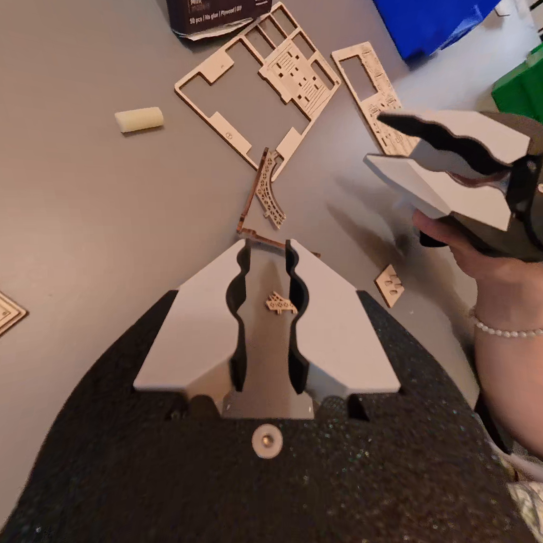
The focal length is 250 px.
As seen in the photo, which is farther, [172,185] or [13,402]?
[172,185]

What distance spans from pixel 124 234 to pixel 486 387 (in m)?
0.415

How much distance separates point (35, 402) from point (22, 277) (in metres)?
0.055

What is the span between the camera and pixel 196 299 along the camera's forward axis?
0.091m

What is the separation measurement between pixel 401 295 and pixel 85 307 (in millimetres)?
265

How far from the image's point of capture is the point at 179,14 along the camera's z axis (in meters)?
0.159

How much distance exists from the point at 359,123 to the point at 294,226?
161 millimetres

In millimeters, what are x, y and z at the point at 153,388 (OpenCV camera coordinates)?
(-30, 29, 64)

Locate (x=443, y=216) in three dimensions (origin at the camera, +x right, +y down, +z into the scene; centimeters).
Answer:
(11.3, -3.7, 16.7)

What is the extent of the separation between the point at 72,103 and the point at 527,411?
19.60 inches

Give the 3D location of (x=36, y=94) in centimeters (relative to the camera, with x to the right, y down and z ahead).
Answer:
(-12.0, -9.0, 12.6)

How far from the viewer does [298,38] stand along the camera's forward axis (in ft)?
0.789

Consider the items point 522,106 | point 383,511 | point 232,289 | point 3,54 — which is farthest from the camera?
point 522,106

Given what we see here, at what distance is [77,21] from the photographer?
141 mm

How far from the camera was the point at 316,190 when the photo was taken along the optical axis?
0.221m

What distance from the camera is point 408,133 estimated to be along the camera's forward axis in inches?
6.86

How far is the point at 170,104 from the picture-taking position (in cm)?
16.3

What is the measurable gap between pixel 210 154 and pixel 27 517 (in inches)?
7.04

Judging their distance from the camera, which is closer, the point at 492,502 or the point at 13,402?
the point at 492,502

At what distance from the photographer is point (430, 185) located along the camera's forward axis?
160 mm

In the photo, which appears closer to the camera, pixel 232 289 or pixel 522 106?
pixel 232 289

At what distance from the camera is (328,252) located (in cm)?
21.7

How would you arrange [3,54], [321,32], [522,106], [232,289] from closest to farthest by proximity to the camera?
1. [232,289]
2. [3,54]
3. [321,32]
4. [522,106]
